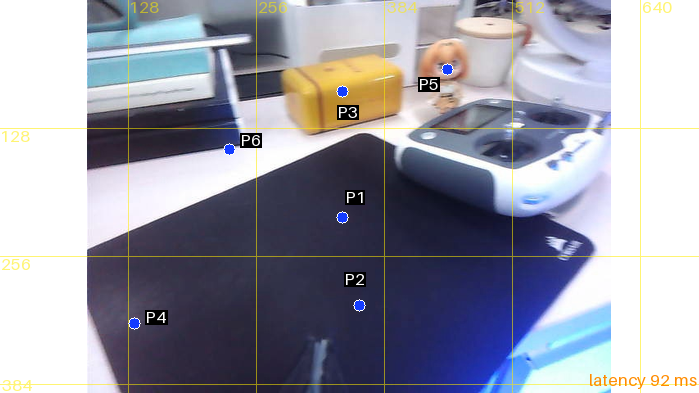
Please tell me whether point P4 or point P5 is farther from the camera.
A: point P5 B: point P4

A: point P5

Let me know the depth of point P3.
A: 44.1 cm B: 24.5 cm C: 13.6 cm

A: 44.1 cm

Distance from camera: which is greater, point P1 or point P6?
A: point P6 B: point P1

A: point P6

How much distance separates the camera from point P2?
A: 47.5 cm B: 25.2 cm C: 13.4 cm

B: 25.2 cm

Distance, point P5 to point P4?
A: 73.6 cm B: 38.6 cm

B: 38.6 cm

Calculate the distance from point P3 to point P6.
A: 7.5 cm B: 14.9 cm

B: 14.9 cm

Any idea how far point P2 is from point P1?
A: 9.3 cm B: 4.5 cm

A: 9.3 cm

